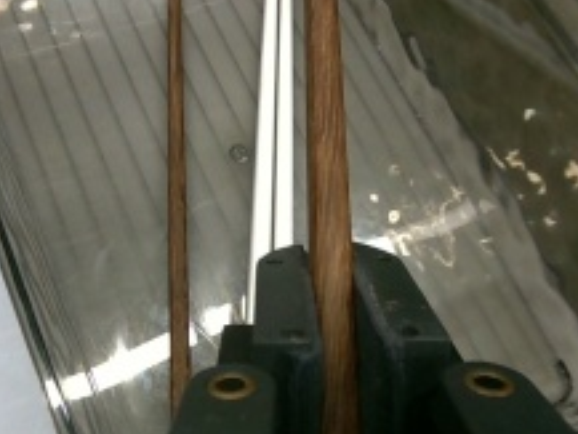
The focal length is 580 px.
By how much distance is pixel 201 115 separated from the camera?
0.217 meters

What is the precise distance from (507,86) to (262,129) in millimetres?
86

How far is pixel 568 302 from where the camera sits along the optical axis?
21.1 cm

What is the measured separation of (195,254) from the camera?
19.6 cm

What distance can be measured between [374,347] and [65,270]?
0.135 meters

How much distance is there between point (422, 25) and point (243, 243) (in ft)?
0.368

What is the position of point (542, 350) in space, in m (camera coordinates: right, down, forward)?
(0.090, 0.047, 0.204)

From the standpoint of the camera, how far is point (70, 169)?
0.658ft

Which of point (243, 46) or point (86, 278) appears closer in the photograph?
point (86, 278)

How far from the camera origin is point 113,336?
180 mm

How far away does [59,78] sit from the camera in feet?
0.702

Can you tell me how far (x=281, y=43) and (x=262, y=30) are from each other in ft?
0.041

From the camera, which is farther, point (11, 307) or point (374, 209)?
point (374, 209)

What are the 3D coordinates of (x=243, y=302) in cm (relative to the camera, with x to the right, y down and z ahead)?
(-1.5, 2.9, 19.2)

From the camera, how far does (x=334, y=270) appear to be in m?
0.098

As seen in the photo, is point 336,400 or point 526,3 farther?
point 526,3

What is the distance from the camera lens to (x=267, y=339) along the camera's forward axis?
7.9 centimetres
